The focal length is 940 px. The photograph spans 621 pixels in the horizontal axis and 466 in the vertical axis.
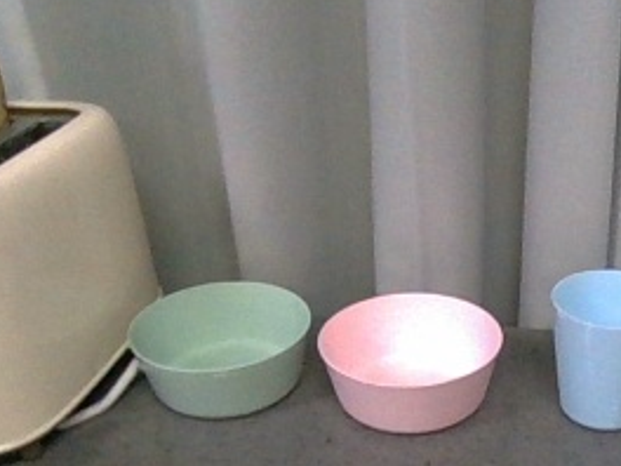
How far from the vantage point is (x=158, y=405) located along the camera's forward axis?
0.63 meters

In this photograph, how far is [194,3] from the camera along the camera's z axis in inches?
25.72

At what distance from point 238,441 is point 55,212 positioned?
0.17 meters

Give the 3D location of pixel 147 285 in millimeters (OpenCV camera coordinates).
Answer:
(-114, 39, 698)

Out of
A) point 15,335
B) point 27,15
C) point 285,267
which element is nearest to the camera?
point 15,335

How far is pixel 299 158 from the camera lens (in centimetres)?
68.8

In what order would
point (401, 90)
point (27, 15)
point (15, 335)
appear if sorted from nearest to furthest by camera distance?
point (15, 335), point (401, 90), point (27, 15)

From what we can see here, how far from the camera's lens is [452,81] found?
2.029 feet

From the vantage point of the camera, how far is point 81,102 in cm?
69.5

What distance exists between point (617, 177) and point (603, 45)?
0.314 ft

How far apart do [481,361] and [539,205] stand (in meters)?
0.12

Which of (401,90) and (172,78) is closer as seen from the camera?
(401,90)

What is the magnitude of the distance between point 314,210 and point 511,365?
0.19 metres

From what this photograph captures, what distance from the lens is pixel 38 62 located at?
0.69 m

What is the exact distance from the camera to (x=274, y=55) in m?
0.65

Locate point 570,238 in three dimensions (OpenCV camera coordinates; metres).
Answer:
(0.182, 0.003, 0.646)

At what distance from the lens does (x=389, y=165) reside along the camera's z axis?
2.145 ft

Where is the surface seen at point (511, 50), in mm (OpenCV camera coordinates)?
(135, -122, 634)

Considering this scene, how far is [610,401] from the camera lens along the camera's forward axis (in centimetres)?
54.5

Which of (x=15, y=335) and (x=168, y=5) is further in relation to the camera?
(x=168, y=5)

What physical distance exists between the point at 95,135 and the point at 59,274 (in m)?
0.10

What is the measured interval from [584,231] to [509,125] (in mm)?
91

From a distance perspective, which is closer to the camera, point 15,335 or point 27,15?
point 15,335
